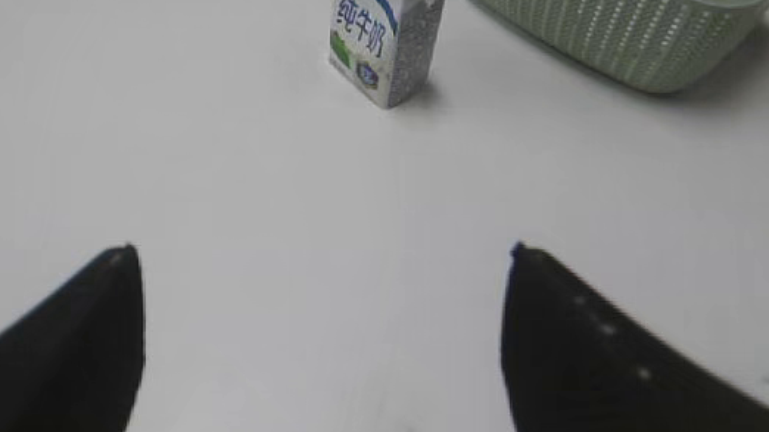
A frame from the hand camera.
Prompt: How should I move, left or right, to get my gripper in line with the basket at x=657, y=34? Reply in plain English.
Response: Relative to the gripper, the basket at x=657, y=34 is on the right.

Prompt: What forward distance along the gripper's pointing direction separates the fingertips from the basket at x=657, y=34? Reply in plain English.
Response: Ignoring sideways offset, the basket at x=657, y=34 is ahead of the fingertips along the gripper's axis by 344 millimeters.

